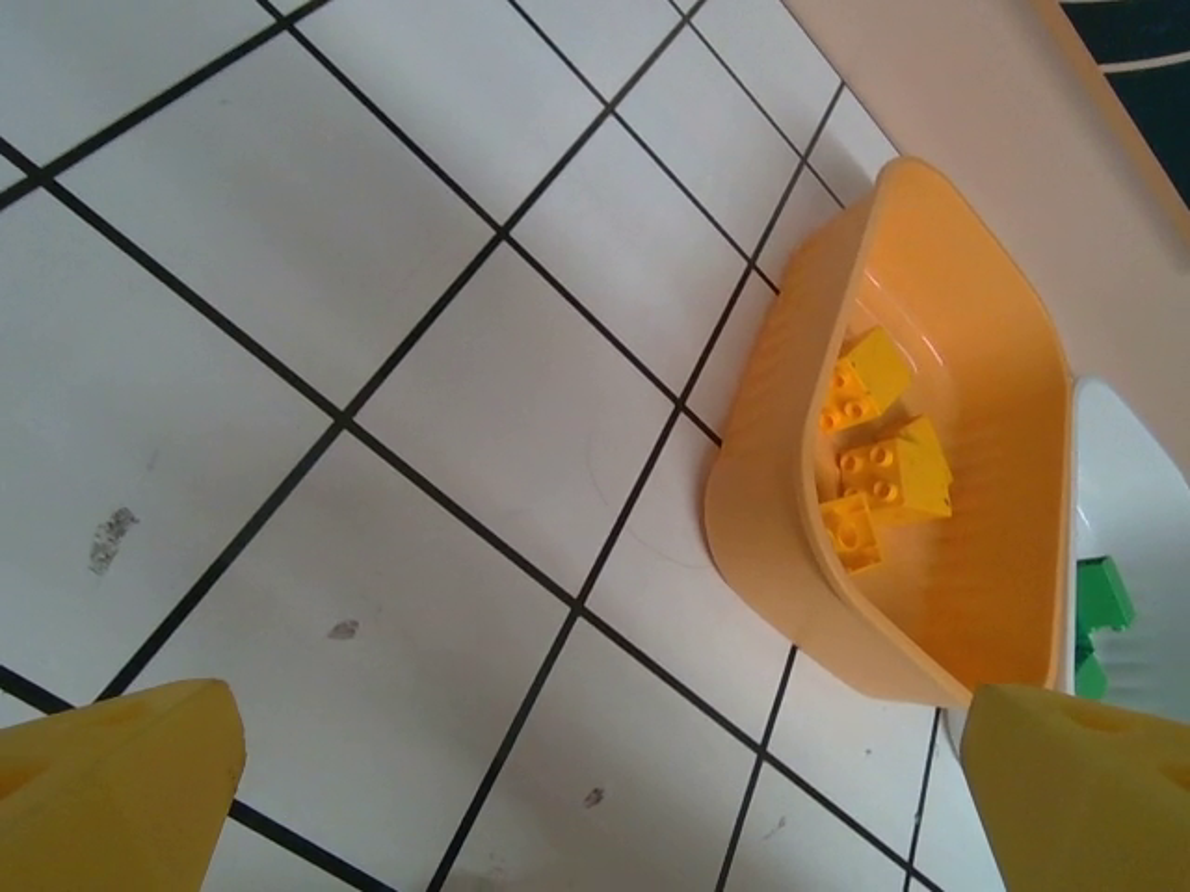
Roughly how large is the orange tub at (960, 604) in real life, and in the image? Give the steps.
Actual size ≈ 23.9 cm
Opposite edges: (879, 695), (901, 160)
Size in the image = √((901 − 879)² + (695 − 160)²) = 535 px
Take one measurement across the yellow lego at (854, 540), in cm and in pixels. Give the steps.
Actual size ≈ 3.2 cm
Opposite edges: (840, 498), (864, 570)
Size in the image = √((864 − 840)² + (570 − 498)²) = 76 px
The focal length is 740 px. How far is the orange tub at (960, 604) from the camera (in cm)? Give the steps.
Distance from the camera = focal length × actual size / size in the image = 740 × 23.9 / 535 = 33.1 cm
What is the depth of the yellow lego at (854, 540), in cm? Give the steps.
Distance from the camera = focal length × actual size / size in the image = 740 × 3.2 / 76 = 31.2 cm
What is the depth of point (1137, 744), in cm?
7.3
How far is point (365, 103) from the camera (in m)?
0.26
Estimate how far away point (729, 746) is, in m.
0.28
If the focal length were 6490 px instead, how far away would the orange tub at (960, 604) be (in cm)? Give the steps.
Distance from the camera = focal length × actual size / size in the image = 6490 × 23.9 / 535 = 289.9 cm
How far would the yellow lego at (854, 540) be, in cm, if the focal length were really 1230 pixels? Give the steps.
Distance from the camera = focal length × actual size / size in the image = 1230 × 3.2 / 76 = 51.8 cm
